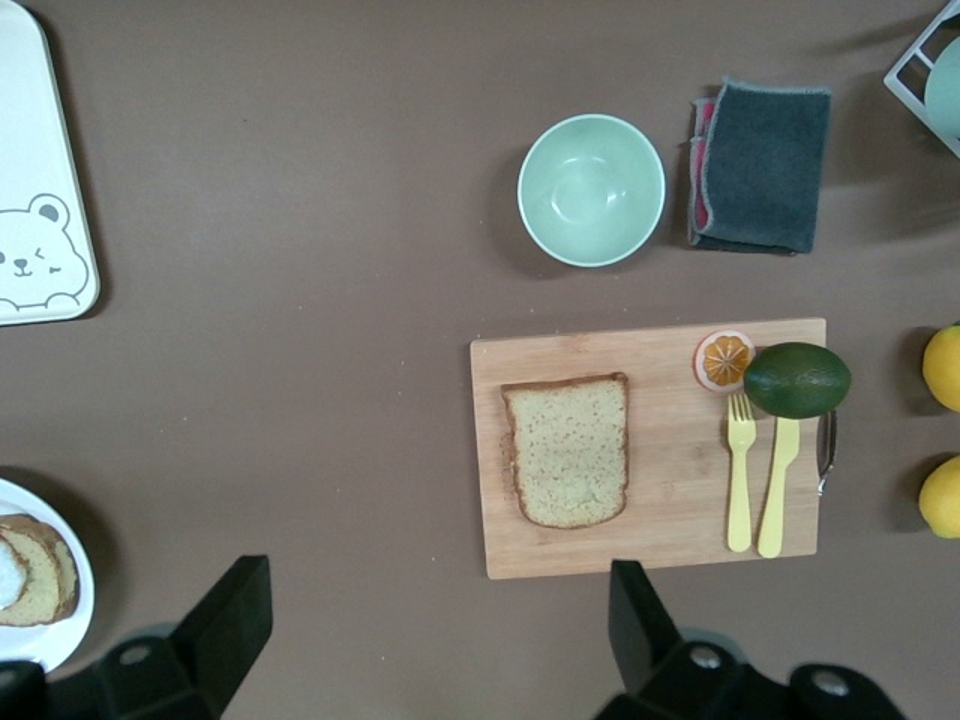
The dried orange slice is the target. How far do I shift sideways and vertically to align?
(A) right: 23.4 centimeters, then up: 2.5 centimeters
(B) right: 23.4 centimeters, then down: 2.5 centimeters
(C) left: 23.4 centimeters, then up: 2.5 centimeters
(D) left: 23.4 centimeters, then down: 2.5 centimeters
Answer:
A
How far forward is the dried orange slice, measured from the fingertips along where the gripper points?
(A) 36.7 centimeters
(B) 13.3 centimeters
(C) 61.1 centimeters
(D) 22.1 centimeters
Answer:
A
